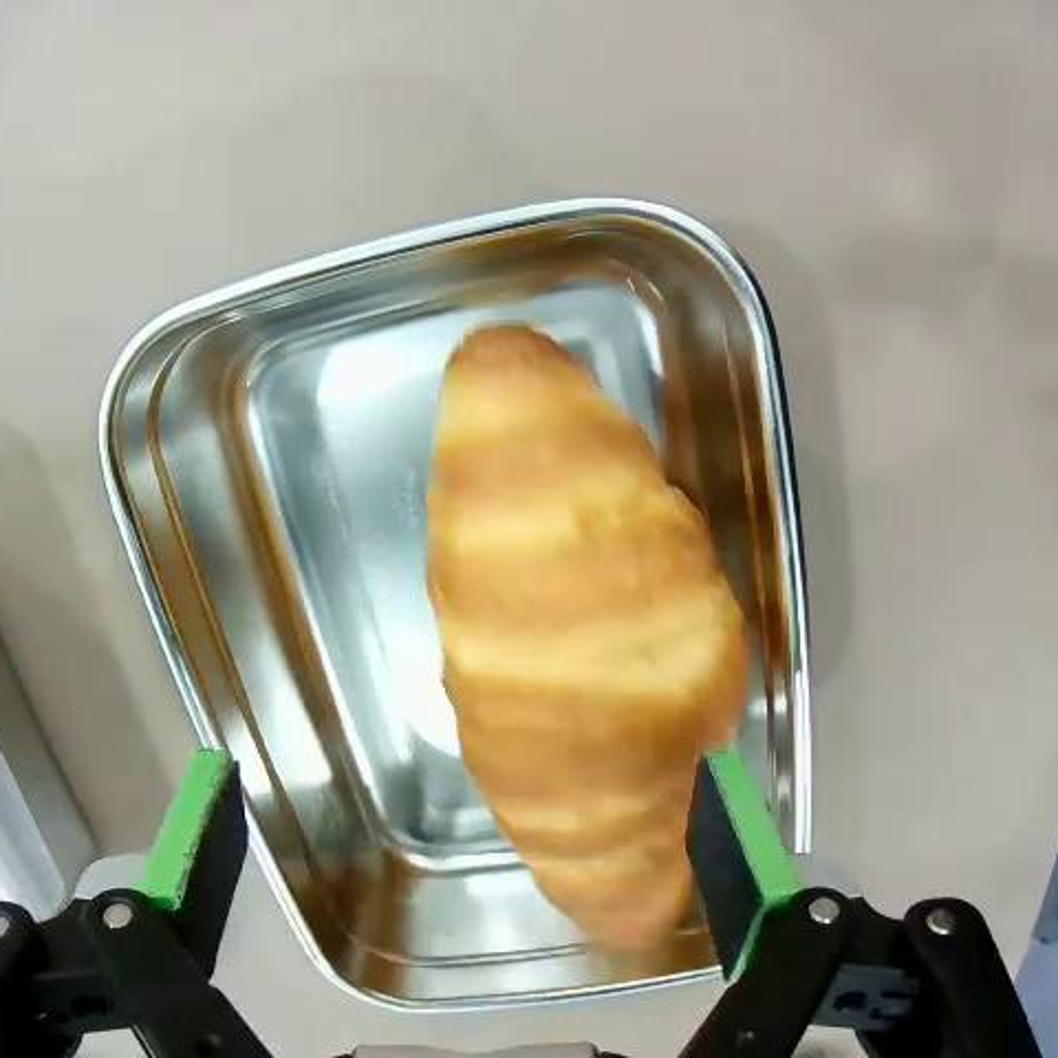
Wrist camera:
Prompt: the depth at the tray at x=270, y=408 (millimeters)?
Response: 189 mm

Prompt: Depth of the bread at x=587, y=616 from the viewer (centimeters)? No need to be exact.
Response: 15 cm

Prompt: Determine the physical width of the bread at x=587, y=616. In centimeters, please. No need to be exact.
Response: 6 cm

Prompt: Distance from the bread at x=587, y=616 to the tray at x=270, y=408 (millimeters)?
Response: 93 mm

